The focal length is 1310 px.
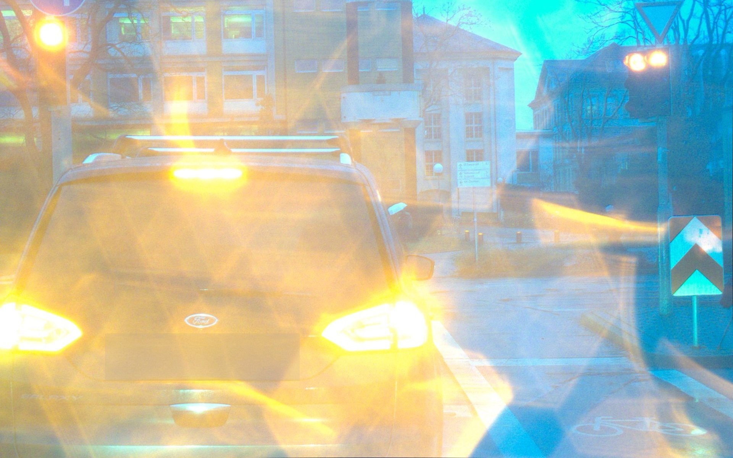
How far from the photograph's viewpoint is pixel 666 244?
492 inches

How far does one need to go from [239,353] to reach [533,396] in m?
8.16

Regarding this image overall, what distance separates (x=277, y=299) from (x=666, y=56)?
8.45m

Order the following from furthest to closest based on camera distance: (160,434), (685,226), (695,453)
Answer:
(685,226), (695,453), (160,434)

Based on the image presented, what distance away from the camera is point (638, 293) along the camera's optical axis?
1254cm

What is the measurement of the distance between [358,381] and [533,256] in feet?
26.6

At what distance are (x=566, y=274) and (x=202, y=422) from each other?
8.43 m

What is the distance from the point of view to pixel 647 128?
12.5 metres

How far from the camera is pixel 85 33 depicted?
1261 cm

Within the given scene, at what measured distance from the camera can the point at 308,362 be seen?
4.73 metres

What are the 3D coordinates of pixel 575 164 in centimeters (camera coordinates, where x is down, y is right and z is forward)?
(-57, 204, 1264)

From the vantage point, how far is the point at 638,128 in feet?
41.1

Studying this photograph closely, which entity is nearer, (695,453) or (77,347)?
(77,347)

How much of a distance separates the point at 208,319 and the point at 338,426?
1.98 ft

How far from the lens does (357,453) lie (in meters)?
4.70

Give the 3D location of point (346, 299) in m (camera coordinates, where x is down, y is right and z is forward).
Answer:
(0.27, -0.06, 4.78)

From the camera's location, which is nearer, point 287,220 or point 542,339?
point 287,220

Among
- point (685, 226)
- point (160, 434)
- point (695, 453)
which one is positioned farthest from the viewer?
point (685, 226)

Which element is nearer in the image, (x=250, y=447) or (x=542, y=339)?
(x=250, y=447)

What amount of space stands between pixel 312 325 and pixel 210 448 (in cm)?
57

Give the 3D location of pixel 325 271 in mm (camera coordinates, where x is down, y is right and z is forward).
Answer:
(171, -141, 4753)

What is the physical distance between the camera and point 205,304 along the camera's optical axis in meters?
4.73

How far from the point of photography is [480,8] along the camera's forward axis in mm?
15828
